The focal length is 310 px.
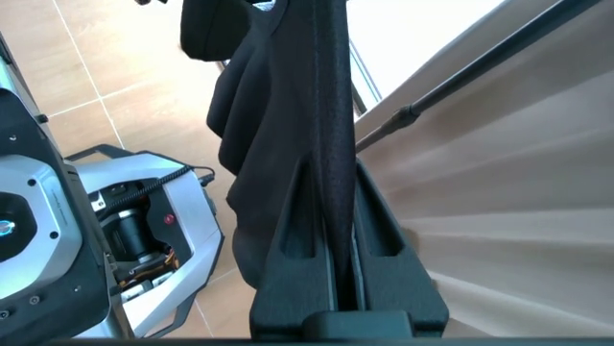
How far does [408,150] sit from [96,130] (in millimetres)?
1072

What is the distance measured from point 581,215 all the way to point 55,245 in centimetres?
80.7

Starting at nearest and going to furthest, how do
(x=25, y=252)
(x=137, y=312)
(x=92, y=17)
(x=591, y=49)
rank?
(x=25, y=252) < (x=591, y=49) < (x=137, y=312) < (x=92, y=17)

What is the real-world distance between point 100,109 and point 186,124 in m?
0.302

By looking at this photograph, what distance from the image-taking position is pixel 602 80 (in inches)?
16.99

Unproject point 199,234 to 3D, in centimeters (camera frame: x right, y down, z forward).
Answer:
(-31.4, 17.8, 91.2)

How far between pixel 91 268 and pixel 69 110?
1.011 meters

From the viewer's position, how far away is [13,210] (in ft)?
1.020

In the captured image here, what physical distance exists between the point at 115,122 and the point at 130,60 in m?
0.248

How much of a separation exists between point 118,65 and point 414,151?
43.22 inches

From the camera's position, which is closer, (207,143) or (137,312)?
(137,312)

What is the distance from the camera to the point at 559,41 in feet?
1.486

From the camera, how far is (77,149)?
1.058m

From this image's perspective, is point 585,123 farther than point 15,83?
Yes

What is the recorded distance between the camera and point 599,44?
16.20 inches

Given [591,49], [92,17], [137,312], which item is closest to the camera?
[591,49]

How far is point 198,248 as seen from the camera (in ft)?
2.974

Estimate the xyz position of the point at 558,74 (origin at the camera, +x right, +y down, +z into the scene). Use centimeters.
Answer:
(39.5, -15.6, 47.1)

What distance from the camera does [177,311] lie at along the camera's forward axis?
0.895 metres

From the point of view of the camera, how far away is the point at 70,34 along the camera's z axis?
1.114 metres

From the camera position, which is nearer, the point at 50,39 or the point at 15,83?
the point at 15,83

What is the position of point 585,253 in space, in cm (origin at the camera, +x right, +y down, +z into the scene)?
(53.2, 14.8, 57.5)

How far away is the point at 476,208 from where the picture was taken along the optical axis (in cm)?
80.0
